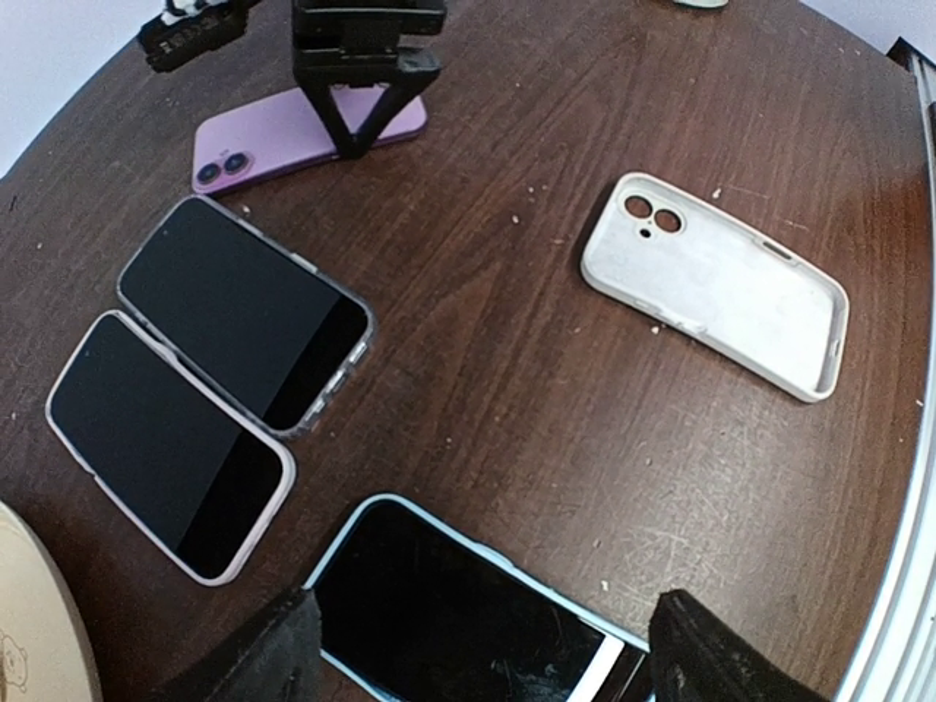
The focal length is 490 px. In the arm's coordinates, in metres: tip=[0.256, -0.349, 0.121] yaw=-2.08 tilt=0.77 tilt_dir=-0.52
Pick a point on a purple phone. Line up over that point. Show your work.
Purple phone: at (271, 138)
Spot straight below the gripper: (483, 581)
Offset right in the image ~ -0.127 m
Offset up in the image ~ 0.230 m
Image right, in the arm's axes = (cos(yaw), sin(yaw)) = (cos(-2.08), sin(-2.08)) = (-0.487, -0.873)
Image up, in the arm's axes = (-sin(yaw), cos(yaw)) = (0.873, -0.487)
Move = offset right * image right + offset up * image up = -0.127 * (-0.487, -0.873) + 0.230 * (0.873, -0.487) = (0.263, -0.001) m
Goal = tip + move = (0.256, -0.349) + (0.263, -0.001) = (0.519, -0.350) m
Length of the move = sqrt(0.263**2 + (-0.001)**2) = 0.263 m
Already lined up (within 0.02 m)? 0.263 >= 0.02, so no
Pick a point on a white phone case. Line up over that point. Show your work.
White phone case: at (712, 278)
Spot straight below the gripper: (483, 581)
Offset right in the image ~ 0.118 m
Offset up in the image ~ 0.143 m
Image right, in the arm's axes = (cos(yaw), sin(yaw)) = (cos(-2.08), sin(-2.08)) = (-0.487, -0.873)
Image up, in the arm's axes = (-sin(yaw), cos(yaw)) = (0.873, -0.487)
Move = offset right * image right + offset up * image up = 0.118 * (-0.487, -0.873) + 0.143 * (0.873, -0.487) = (0.067, -0.173) m
Goal = tip + move = (0.256, -0.349) + (0.067, -0.173) = (0.323, -0.522) m
Length of the move = sqrt(0.067**2 + (-0.173)**2) = 0.186 m
Already lined up (within 0.02 m)? 0.186 >= 0.02, so no
